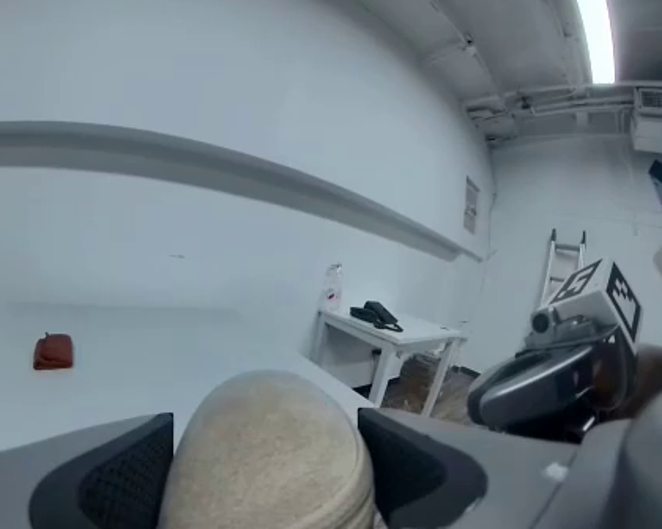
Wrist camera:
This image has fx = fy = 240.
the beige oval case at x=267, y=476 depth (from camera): 0.045m.
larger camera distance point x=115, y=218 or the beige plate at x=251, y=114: No beige plate in view.
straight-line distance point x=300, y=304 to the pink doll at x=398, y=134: No pink doll in view.
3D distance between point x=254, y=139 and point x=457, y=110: 2.466m.
